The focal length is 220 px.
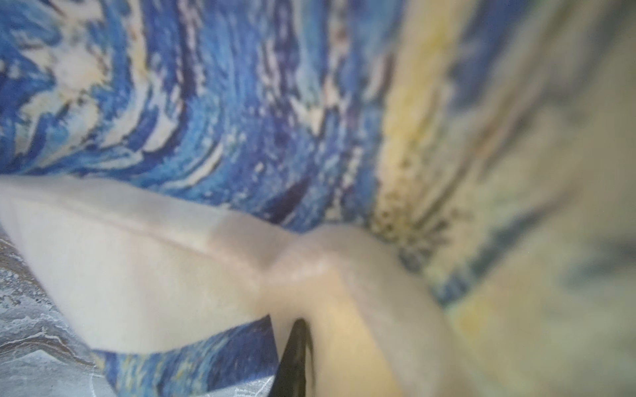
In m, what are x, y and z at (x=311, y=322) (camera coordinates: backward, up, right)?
(-0.101, -0.051, -0.001)

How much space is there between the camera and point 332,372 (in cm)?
6.5

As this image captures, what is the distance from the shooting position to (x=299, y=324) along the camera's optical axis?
8.6cm

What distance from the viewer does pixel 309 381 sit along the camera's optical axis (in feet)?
0.290

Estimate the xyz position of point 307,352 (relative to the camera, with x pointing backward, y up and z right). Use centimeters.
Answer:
(-8.7, -5.5, -0.2)

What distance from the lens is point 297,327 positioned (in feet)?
0.277

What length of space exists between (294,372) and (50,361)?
0.237m

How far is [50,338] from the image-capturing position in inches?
6.68

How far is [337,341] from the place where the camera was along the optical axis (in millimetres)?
97

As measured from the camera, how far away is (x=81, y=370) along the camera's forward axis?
0.179 metres

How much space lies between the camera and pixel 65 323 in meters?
0.170

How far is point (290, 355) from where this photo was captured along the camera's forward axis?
72 mm

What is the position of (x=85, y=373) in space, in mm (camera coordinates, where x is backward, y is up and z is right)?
(-180, -130, -185)
